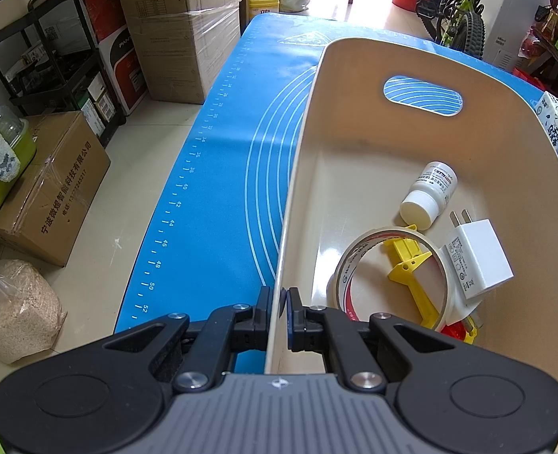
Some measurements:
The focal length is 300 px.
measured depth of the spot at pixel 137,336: 7 cm
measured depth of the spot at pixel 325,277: 23 cm
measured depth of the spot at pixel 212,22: 79 cm
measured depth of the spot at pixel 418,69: 21 cm
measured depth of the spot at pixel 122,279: 69 cm
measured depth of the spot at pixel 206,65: 87 cm
